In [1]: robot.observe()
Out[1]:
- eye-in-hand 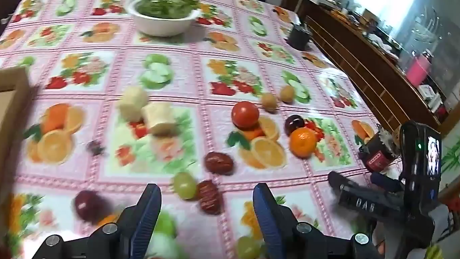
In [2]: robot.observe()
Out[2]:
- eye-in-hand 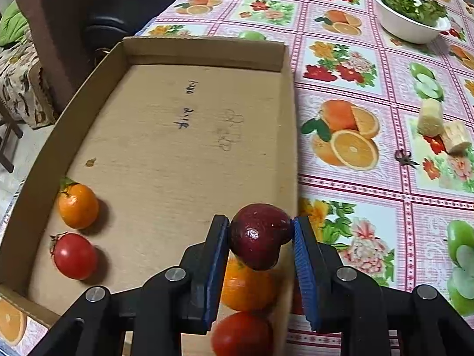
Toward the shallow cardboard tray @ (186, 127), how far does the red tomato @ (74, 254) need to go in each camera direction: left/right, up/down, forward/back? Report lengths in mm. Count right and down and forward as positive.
(+53, -89, +105)
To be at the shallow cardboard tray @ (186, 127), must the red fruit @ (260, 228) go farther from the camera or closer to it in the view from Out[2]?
farther
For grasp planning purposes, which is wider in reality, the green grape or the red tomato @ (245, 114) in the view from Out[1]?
red tomato
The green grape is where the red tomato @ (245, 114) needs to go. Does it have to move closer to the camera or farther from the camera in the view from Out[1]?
closer
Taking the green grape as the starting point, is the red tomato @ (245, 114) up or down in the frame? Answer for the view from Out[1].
up
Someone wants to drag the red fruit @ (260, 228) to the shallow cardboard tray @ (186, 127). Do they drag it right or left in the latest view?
left
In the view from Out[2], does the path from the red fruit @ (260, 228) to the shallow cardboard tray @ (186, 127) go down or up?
up
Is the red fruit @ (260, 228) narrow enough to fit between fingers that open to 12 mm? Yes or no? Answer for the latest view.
no
